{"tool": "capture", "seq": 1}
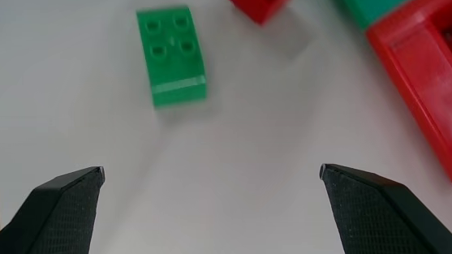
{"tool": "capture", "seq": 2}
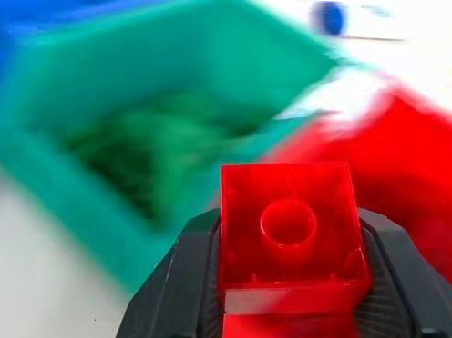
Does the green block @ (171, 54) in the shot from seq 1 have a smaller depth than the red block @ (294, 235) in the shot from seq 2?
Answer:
No.
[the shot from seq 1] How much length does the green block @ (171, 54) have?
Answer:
0.055 meters.
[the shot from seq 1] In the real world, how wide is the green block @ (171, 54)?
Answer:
0.031 meters.
